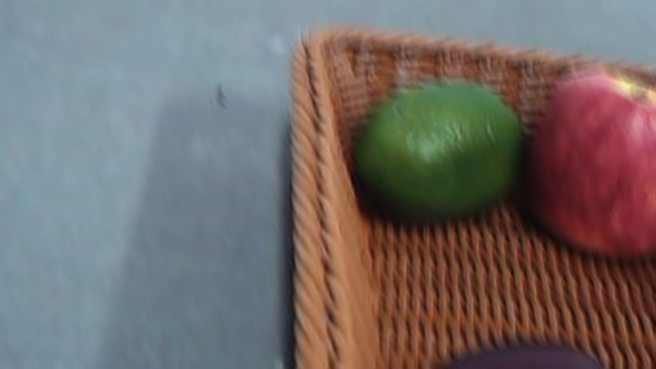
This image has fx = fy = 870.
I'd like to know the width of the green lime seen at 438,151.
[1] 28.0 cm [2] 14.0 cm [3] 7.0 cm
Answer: 3
